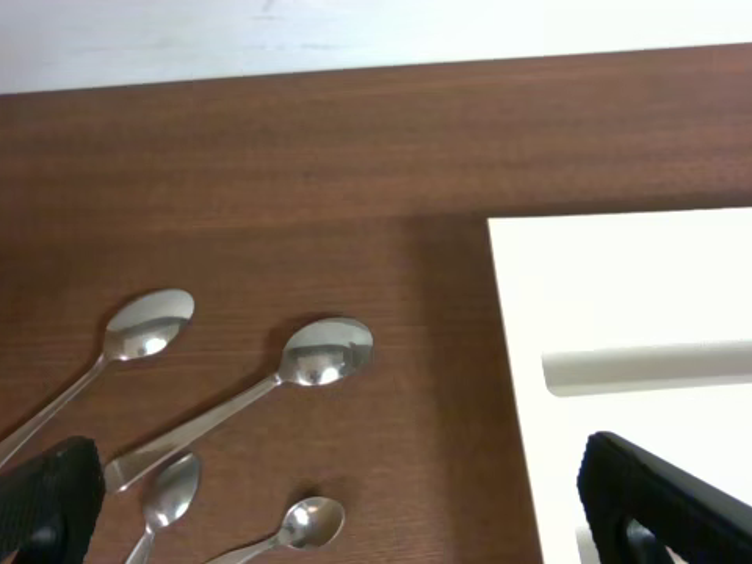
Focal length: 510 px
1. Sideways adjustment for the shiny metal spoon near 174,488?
Left 4 in.
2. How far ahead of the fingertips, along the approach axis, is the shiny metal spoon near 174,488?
6 in.
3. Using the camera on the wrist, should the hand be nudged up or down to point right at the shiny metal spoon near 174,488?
Down.
